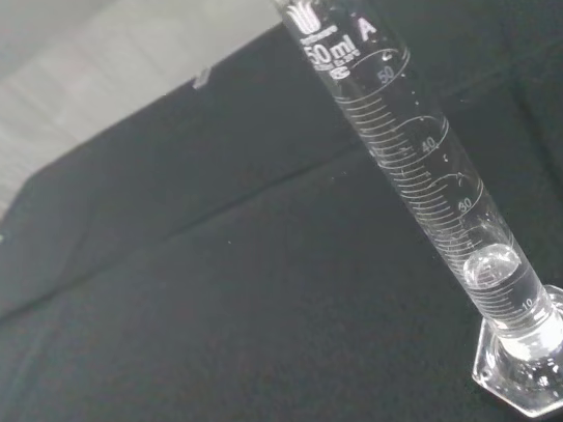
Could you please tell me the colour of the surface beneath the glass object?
The surface beneath the glass object is black.
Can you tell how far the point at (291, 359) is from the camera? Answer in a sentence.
The point at (291, 359) is at a depth of 36.2 cm.
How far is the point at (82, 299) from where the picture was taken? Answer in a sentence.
From the viewpoint of this photo, the point at (82, 299) is 57.4 cm away.
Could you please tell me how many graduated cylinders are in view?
One
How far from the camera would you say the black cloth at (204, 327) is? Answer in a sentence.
The depth of the black cloth at (204, 327) is 43.4 cm.
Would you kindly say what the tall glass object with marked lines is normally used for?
Measuring liquid volumes
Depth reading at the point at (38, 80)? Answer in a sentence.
The camera's distance to the point at (38, 80) comes out to 105.3 cm.
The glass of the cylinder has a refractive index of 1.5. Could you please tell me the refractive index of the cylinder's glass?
1.5
